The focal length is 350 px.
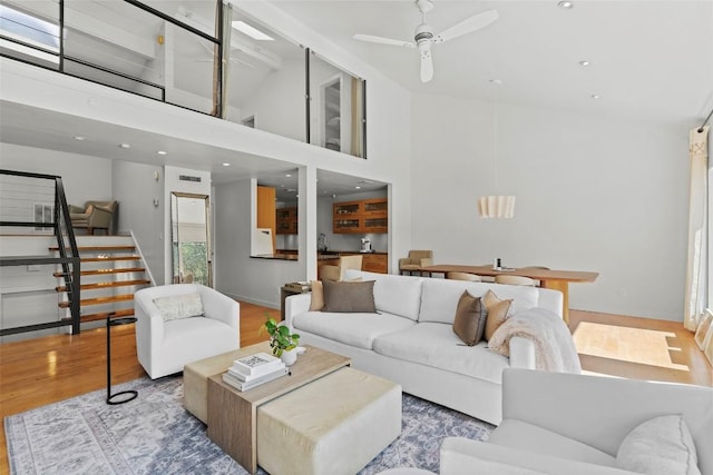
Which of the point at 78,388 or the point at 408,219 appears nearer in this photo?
the point at 78,388

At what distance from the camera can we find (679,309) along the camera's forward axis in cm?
520

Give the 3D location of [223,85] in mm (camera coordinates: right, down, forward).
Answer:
(-1650, -1892, 4344)

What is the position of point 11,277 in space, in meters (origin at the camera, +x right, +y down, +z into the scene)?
(-4.88, 0.57, 4.96)

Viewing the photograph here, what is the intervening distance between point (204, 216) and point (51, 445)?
13.2 feet

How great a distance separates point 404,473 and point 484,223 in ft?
20.3

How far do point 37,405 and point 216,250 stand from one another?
4.93 meters

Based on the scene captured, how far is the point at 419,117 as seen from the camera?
25.0ft

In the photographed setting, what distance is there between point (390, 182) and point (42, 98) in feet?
17.6

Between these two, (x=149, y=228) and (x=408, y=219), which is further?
(x=408, y=219)

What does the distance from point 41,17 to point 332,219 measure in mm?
6406

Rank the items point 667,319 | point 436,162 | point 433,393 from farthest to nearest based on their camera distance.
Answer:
point 436,162 → point 667,319 → point 433,393

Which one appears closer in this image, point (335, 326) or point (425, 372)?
point (425, 372)

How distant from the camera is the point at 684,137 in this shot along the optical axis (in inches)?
201

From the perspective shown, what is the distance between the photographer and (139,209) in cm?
675

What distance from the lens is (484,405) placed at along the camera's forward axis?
2371mm

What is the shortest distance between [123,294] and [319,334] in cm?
432

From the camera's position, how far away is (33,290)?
16.7ft

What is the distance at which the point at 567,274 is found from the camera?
185 inches

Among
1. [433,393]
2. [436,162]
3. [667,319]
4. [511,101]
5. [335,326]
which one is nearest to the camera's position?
[433,393]

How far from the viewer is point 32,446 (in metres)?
2.16

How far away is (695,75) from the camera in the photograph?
356 centimetres

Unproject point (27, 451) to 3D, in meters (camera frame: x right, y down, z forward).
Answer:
(-1.98, 1.29, 2.11)
